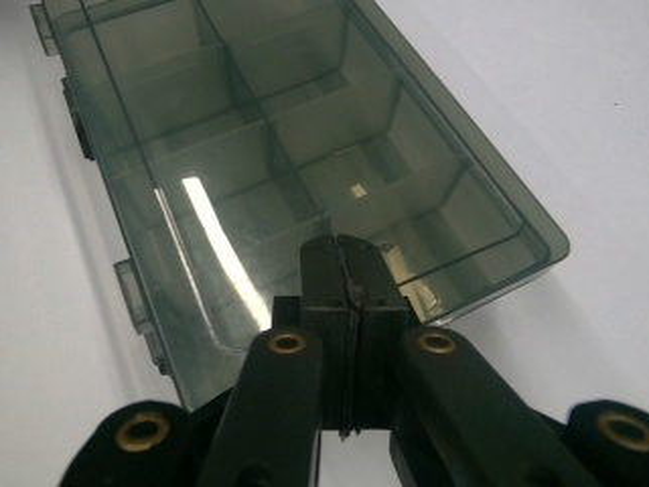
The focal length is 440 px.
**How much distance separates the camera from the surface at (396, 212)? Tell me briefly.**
The surface at (396, 212) is at a depth of 18.7 cm.

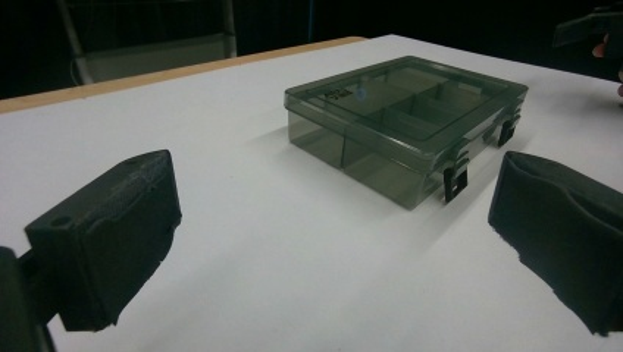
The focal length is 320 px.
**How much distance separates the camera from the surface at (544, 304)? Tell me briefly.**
The surface at (544, 304) is at a depth of 15.7 cm.

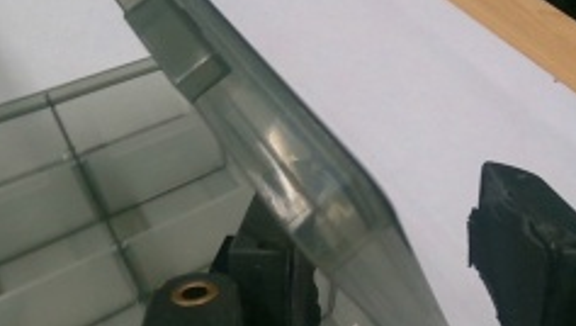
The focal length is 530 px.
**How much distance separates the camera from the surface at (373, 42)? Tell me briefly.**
The surface at (373, 42) is at a depth of 34.7 cm.

